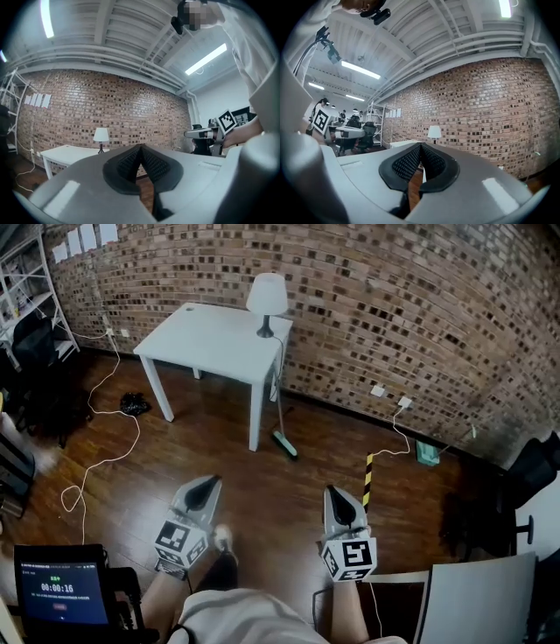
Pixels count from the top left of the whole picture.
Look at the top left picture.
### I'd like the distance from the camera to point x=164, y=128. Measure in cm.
Looks like 168.6 centimetres.

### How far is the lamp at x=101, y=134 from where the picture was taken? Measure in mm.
It's roughly 776 millimetres from the lens.

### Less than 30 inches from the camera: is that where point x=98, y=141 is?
Nope.

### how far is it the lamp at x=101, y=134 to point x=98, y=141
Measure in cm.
The distance is about 37.7 centimetres.

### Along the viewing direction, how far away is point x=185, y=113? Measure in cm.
Maybe 239.8 centimetres.

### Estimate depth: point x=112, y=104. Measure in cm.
It's roughly 125.9 centimetres from the lens.

